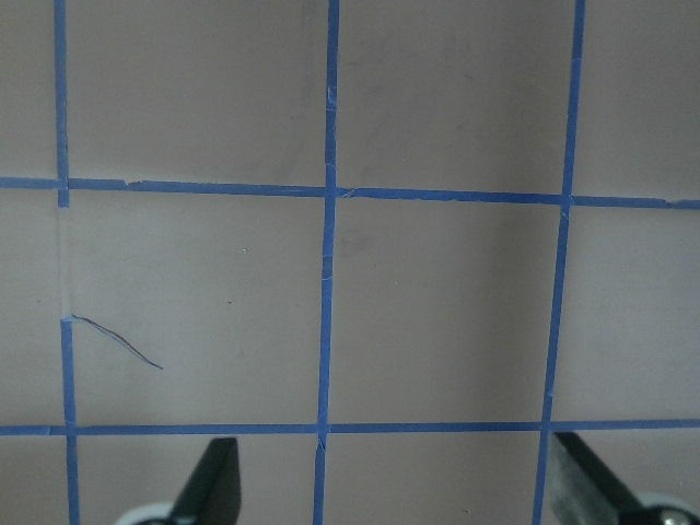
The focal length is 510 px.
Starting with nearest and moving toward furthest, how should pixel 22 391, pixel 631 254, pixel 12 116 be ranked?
pixel 12 116
pixel 22 391
pixel 631 254

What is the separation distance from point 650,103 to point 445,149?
0.705 feet

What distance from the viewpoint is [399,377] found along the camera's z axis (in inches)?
20.62

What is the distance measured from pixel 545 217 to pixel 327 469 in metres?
0.343

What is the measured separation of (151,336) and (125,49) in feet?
0.874

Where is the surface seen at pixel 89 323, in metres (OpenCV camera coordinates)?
(-0.252, 0.058, 0.487)

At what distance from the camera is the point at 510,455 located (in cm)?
54.7

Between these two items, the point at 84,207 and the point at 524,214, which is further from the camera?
the point at 524,214

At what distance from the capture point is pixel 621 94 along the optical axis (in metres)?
0.506

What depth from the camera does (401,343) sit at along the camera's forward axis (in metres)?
0.519

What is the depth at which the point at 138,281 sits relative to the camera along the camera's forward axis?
486 mm

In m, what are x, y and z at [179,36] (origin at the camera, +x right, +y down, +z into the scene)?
(-0.156, -0.205, 0.461)

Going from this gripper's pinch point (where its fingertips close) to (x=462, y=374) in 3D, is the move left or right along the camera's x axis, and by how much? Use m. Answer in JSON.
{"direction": "right", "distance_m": 0.102}

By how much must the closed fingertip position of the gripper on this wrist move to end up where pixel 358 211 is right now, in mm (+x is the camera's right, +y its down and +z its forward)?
(-6, -107, 337)

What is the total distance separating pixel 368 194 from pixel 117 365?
29.6 cm

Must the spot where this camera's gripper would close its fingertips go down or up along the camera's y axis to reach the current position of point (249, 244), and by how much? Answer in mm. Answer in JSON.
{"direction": "up", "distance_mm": 75}

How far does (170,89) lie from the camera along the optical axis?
46.6cm

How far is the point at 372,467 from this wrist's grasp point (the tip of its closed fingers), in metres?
0.405

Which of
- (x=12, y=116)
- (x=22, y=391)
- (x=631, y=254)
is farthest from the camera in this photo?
(x=631, y=254)

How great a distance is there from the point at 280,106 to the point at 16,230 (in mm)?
270

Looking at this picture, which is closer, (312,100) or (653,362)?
(312,100)

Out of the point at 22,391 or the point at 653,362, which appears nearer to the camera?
the point at 22,391

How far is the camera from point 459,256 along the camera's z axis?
51.3 centimetres

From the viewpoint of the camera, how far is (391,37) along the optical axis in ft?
1.569

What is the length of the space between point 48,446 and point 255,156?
0.350m

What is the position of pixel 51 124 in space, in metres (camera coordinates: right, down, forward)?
(-0.273, -0.126, 0.460)

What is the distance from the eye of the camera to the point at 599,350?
0.540 meters
